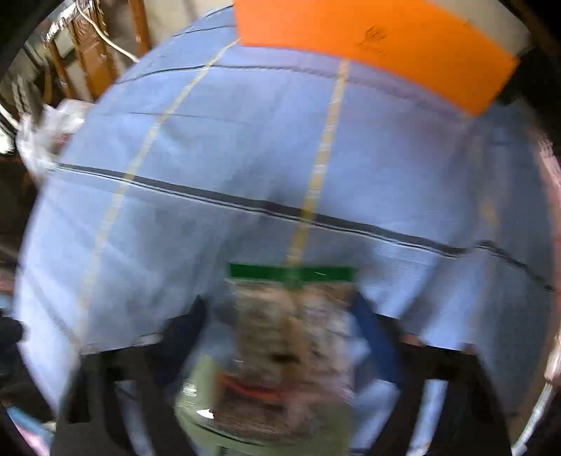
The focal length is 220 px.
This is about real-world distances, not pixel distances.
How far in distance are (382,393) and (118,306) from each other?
21.5 cm

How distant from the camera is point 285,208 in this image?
14.6 cm

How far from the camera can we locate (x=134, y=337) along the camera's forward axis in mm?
131

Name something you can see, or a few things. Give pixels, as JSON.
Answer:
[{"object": "green-topped snack packet", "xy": [291, 333]}]

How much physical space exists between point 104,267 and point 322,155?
207 mm

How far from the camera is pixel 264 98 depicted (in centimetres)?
17.1

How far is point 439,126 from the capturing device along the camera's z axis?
6.49 inches

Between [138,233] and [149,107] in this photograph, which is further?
[149,107]

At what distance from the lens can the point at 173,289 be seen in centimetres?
13.9

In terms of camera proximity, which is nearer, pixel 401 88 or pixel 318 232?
pixel 318 232

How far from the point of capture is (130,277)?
0.139 meters

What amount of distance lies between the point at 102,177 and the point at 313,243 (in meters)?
0.220

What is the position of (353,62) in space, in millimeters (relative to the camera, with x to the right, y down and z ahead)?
(89, -211, 184)

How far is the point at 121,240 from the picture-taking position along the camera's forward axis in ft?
0.486

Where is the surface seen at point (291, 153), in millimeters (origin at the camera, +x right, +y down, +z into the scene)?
(9, -65, 156)

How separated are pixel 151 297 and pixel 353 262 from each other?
149 mm

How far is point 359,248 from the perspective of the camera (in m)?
0.139
